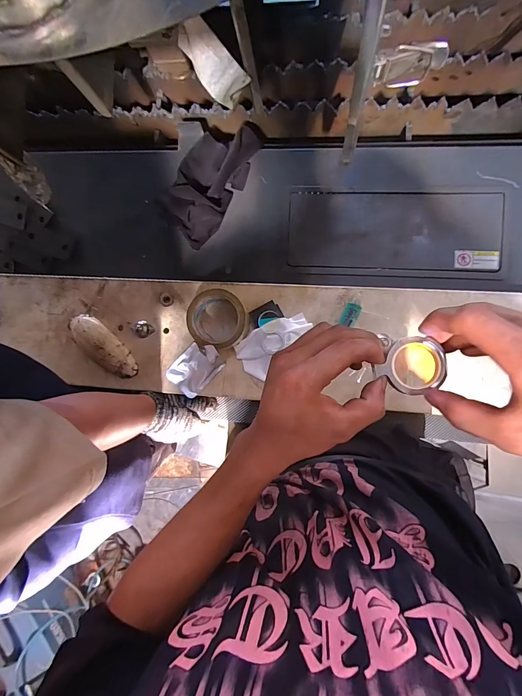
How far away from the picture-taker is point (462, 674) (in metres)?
0.200

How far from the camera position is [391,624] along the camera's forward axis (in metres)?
0.218

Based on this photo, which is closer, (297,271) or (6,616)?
(297,271)

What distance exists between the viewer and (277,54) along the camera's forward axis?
68.3cm

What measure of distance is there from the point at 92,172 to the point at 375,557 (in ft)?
2.497

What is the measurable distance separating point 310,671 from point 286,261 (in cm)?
54.8

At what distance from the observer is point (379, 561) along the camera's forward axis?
28.1 centimetres

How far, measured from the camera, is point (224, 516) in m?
0.289

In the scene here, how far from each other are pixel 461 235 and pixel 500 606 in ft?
1.799

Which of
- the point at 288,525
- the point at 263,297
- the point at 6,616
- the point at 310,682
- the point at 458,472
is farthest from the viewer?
the point at 6,616

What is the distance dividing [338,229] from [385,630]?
1.879 feet

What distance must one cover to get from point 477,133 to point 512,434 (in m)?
0.706

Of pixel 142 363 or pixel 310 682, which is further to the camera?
pixel 142 363

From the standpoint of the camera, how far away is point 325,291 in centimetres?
60.1

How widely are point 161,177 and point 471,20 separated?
0.638 meters

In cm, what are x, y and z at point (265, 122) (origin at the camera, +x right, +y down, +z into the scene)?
(0.8, -45.3, 69.1)

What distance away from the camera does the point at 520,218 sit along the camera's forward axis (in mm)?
587

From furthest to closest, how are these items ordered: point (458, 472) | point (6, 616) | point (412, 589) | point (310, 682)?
point (6, 616), point (458, 472), point (412, 589), point (310, 682)

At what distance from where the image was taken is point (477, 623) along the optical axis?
0.219 metres

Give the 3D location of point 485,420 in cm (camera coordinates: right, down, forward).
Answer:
(14.4, 4.6, 22.1)

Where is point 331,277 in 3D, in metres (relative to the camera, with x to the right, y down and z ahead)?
(0.127, -0.127, 0.617)

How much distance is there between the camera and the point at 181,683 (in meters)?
0.222
